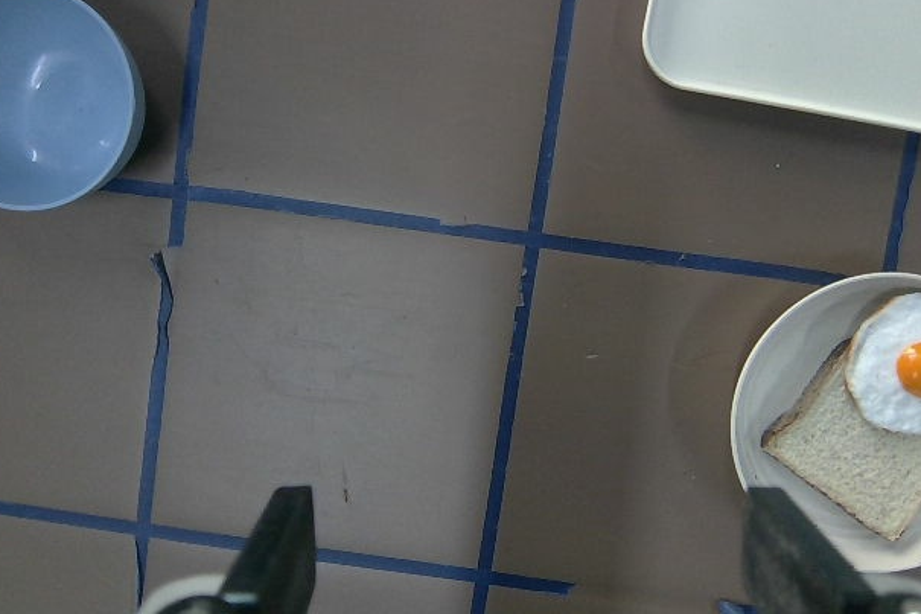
1. Would a rule saying the gripper must be to the right of the bread at pixel (879, 473), in the camera's view, be satisfied?
no
2. To hold on to the part of the plate at pixel (787, 355) with a single half-width crop, which side should I cut away, left or right?
left
